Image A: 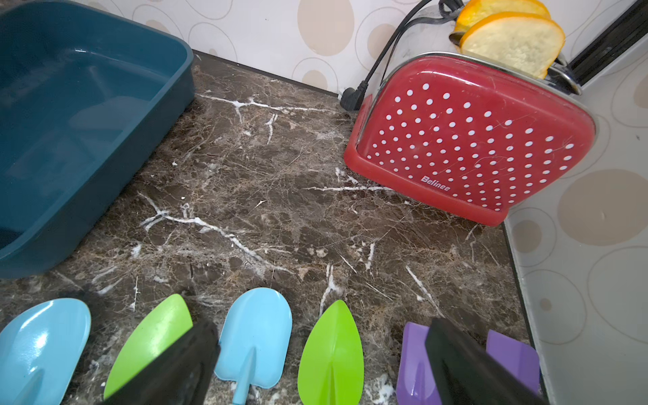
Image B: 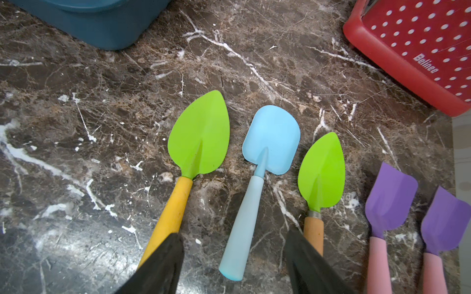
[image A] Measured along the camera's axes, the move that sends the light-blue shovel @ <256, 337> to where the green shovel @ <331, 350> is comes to 0.081 metres right, 0.019 metres down and 0.009 metres forward.
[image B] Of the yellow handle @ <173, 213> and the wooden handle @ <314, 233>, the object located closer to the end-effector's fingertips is the yellow handle.
